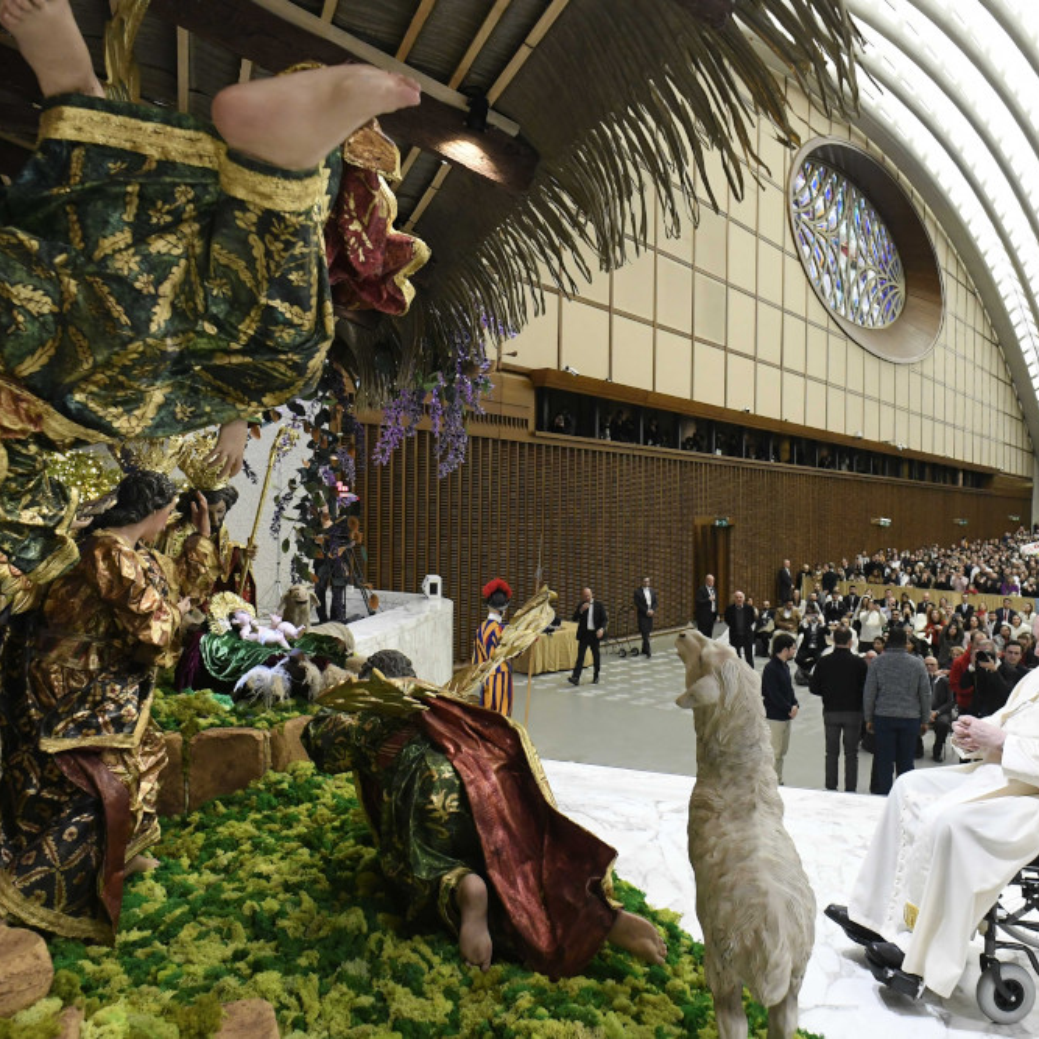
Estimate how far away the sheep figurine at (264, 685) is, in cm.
377.3
